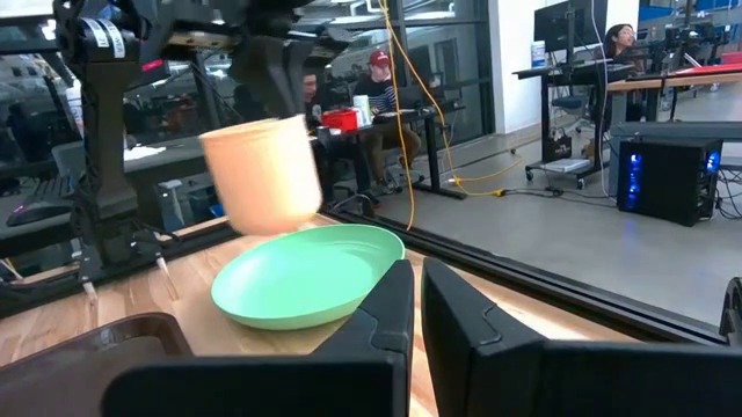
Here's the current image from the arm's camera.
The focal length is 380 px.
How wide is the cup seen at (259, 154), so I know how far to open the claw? 3.2 in
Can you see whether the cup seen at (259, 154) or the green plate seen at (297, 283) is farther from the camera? The green plate is deeper.
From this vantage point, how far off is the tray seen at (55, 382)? The tray seen at (55, 382) sits about 15.7 in away.
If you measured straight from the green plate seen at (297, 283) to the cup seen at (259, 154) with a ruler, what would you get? I get 11.1 in.
